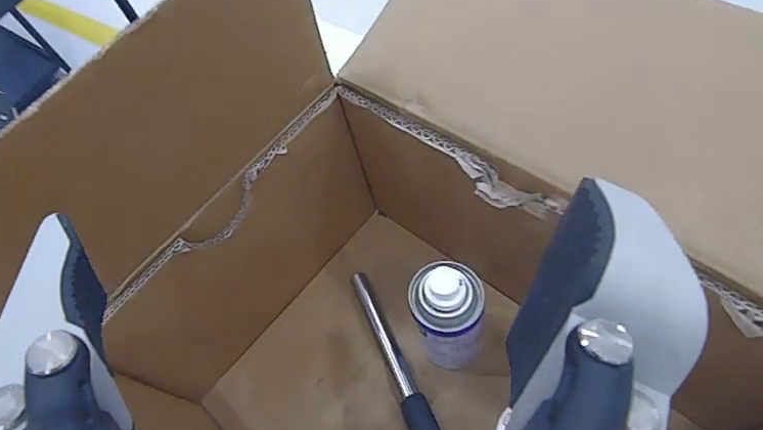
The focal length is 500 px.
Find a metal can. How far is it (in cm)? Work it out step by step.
Position in the image: (447, 298)
Endpoints: (411, 311), (482, 318)
Size in pixels = √((482 - 411)² + (318 - 311)²) = 71 px
Actual size ≈ 4.0 cm
Distance from the camera = focal length × actual size / size in pixels = 500 × 4.0 / 71 = 28.2 cm
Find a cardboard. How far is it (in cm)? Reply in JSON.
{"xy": [224, 181], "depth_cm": 29.9}
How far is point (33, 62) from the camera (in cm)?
158.3
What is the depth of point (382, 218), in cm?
43.9
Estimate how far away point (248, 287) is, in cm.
36.3
